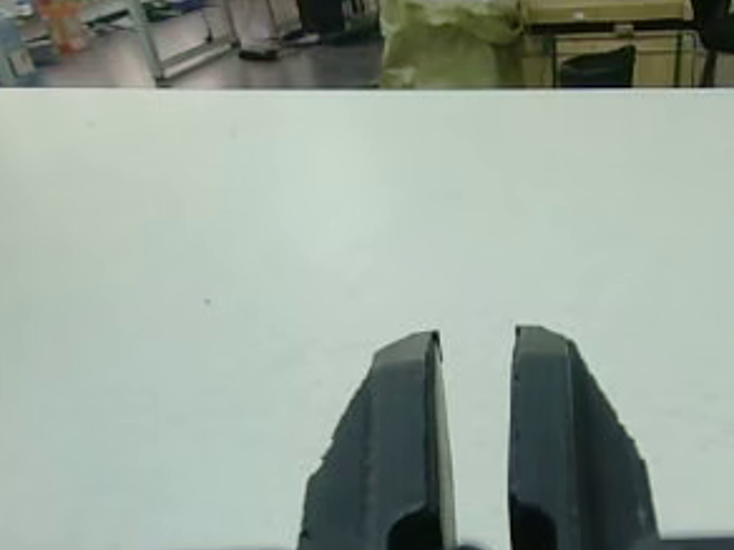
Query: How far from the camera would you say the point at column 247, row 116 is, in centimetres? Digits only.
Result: 71.4
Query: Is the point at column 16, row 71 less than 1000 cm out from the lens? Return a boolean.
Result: true
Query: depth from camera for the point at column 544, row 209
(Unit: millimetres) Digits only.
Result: 433
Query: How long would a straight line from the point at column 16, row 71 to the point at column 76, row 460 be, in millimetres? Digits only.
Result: 4106
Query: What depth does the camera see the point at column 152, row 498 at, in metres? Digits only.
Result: 0.269
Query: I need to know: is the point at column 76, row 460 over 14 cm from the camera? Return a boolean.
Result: true
